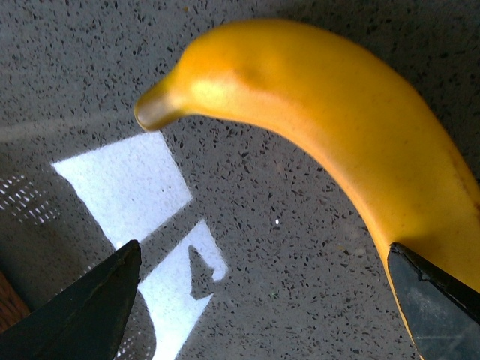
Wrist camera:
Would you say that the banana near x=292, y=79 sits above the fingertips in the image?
yes
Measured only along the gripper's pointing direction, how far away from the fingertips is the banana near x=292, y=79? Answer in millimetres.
18mm
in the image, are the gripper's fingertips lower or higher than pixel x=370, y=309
higher
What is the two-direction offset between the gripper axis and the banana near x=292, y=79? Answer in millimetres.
right: 8mm, up: 52mm
